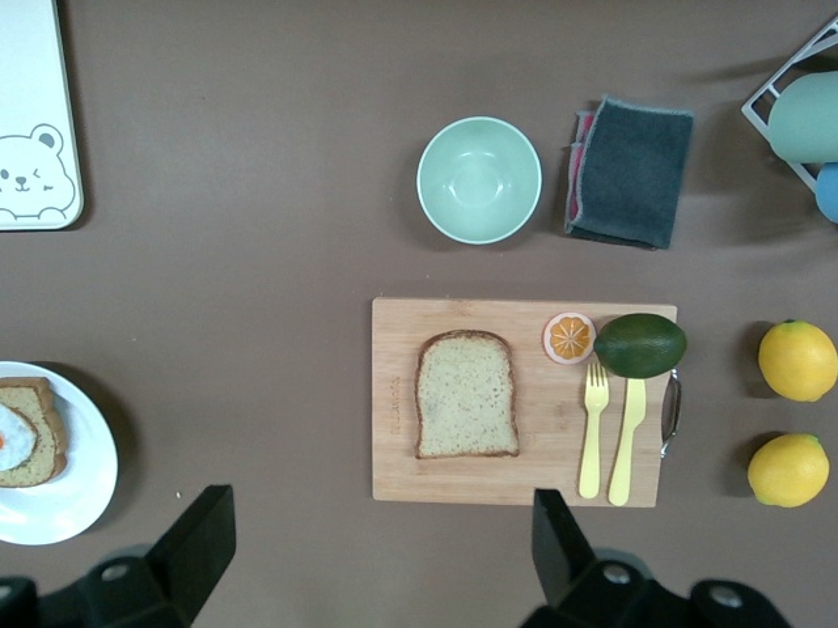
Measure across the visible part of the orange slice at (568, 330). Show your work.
Actual size: about 5.6 cm
Edge pixels: (568, 313), (568, 364)
Size in pixels = 364 - 313 = 51 px
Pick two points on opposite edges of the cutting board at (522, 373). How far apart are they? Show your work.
Actual size: about 23.7 cm
Edge pixels: (519, 503), (524, 301)
Size in pixels = sqrt((524 - 519)^2 + (503 - 301)^2) = 202 px
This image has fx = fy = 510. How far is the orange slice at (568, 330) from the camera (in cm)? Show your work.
Distance = focal length * actual size / size in pixels = 510 * 5.6 / 51 = 56.0 cm
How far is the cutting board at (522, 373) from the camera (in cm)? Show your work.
Distance = focal length * actual size / size in pixels = 510 * 23.7 / 202 = 59.8 cm
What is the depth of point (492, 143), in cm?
50.4
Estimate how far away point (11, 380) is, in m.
0.56
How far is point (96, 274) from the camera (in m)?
0.57
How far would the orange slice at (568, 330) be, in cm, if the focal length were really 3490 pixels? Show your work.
Distance = focal length * actual size / size in pixels = 3490 * 5.6 / 51 = 383.2 cm
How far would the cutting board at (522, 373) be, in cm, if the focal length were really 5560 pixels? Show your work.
Distance = focal length * actual size / size in pixels = 5560 * 23.7 / 202 = 652.3 cm
